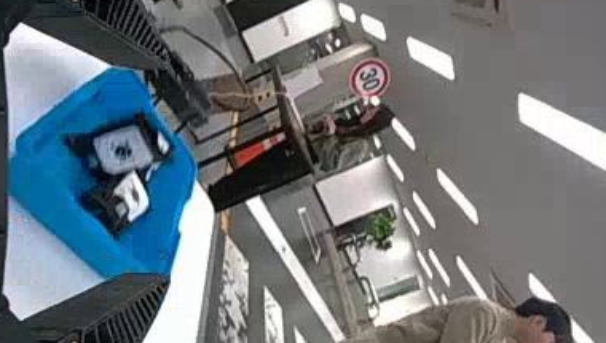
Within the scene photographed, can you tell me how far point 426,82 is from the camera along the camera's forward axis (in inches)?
178.03

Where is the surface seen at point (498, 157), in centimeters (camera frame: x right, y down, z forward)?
(201.9, -14.9, 360.0)

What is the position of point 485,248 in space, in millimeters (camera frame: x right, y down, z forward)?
(2541, 1068, 4853)

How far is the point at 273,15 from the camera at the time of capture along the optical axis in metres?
6.557

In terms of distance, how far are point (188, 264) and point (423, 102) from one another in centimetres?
479.7

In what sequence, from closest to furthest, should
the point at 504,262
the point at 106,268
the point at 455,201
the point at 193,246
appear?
the point at 106,268, the point at 193,246, the point at 504,262, the point at 455,201

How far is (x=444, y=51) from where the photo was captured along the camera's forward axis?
3791 mm

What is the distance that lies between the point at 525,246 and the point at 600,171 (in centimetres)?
166.1

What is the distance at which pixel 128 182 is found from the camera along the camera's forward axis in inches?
19.38

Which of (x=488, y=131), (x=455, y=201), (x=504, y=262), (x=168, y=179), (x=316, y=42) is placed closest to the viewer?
(x=168, y=179)

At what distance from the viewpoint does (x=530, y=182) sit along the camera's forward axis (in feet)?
10.699

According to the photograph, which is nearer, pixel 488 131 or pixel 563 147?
pixel 563 147

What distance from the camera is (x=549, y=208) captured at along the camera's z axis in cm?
314.0

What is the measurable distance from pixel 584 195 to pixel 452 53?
5.993ft

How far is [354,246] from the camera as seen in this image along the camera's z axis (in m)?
7.707

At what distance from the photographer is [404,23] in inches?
174.02

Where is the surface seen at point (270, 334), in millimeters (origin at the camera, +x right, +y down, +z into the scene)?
(-266, 1317, 2792)

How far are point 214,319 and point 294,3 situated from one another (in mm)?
6002

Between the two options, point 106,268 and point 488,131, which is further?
point 488,131

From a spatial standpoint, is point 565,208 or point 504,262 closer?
point 565,208

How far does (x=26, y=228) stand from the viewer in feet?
1.194

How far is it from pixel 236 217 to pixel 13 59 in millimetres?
3010

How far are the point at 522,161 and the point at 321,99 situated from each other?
11.406ft
